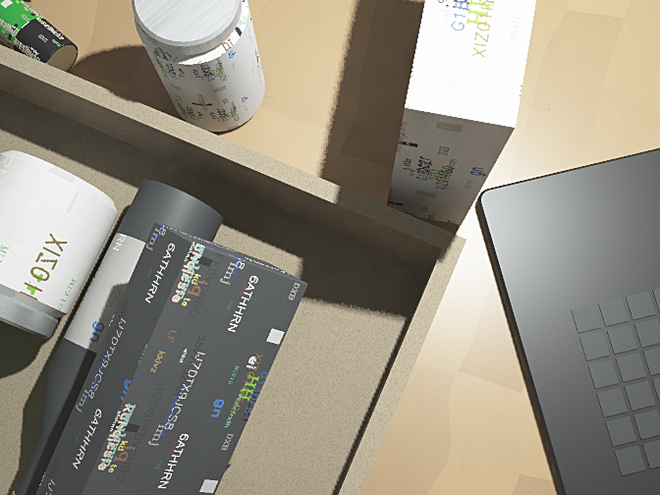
Question: Tell me which of the box at column 464, row 81 and the spot at column 556, row 268 sits nearer to the lens.
Answer: The box at column 464, row 81.

Question: Tell me which of the spot at column 62, row 324 and the jar at column 199, row 37 sits nearer to the lens.
Answer: The jar at column 199, row 37.

Question: Tell me which of the spot at column 235, row 274 and the battery at column 29, row 32 sits nearer to the lens.
Answer: The spot at column 235, row 274.

Question: What's the depth to the spot at column 49, row 275?
Answer: About 529 millimetres.

Question: What distance is the spot at column 267, row 292 from the camera at?
Answer: About 496 millimetres.

Question: Looking at this photo, what's the depth of the spot at column 218, row 361?
Answer: About 488 millimetres.

Question: Quick one: depth of the spot at column 346, row 213?
Answer: About 546 millimetres.

